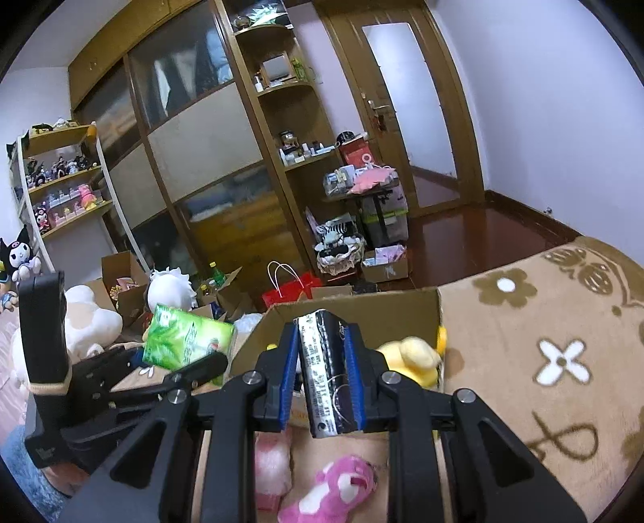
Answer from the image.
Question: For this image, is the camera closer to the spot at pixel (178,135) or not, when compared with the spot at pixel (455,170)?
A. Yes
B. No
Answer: A

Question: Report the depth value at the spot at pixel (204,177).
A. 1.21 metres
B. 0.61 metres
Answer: A

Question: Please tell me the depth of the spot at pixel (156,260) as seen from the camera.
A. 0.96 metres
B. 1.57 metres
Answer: B

